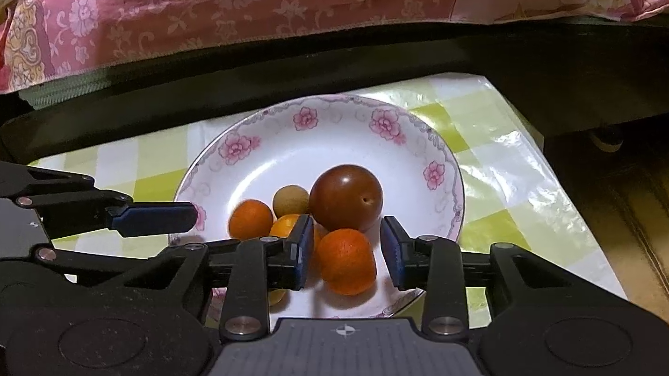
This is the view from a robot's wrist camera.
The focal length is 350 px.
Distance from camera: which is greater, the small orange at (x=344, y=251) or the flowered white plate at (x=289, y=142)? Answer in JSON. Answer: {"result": "flowered white plate"}
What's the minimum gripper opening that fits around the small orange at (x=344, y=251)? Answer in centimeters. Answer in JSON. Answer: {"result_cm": 2.8}
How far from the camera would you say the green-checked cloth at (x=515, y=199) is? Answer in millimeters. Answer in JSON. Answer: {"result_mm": 212}
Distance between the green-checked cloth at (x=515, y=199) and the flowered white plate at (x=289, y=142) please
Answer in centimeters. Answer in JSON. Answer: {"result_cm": 17.2}
